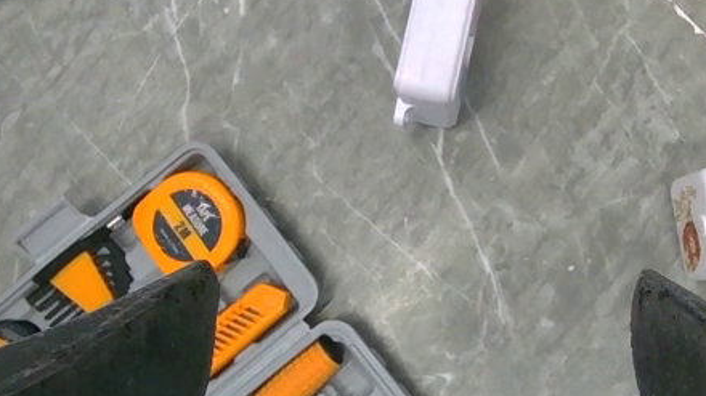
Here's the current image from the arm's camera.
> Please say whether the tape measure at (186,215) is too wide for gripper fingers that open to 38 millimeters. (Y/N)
Y
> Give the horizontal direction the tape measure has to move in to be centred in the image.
right
